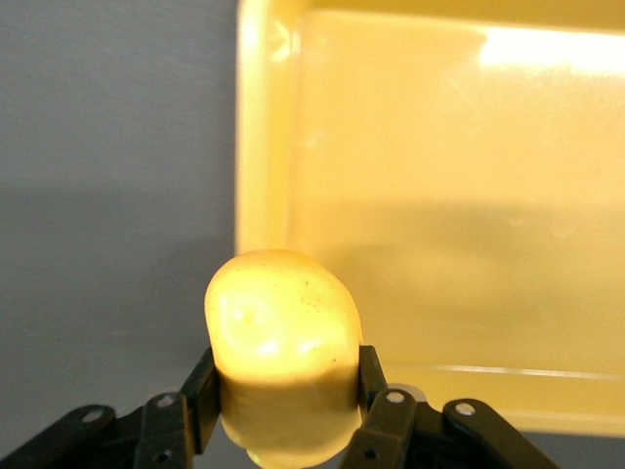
Q1. Find the yellow-orange potato and give the pixel.
A1. 281,342

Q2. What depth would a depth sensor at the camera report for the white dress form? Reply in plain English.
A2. There isn't a white dress form in this view.

